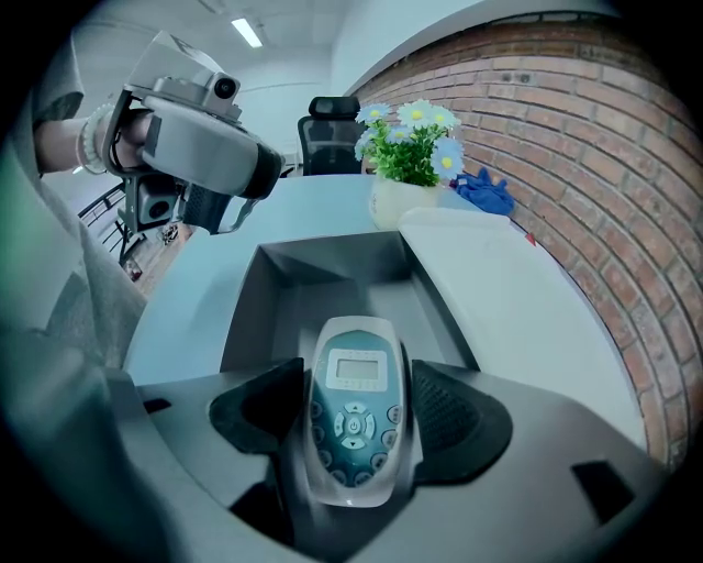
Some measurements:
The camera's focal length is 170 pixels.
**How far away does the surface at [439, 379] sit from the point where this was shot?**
6.0 cm

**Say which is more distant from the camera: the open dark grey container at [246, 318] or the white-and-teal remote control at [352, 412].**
the open dark grey container

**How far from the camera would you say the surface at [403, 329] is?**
13.2 cm

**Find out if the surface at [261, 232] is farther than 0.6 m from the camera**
no

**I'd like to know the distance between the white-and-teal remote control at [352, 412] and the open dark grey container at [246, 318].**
8.5 cm

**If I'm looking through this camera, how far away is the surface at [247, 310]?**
9.9 cm

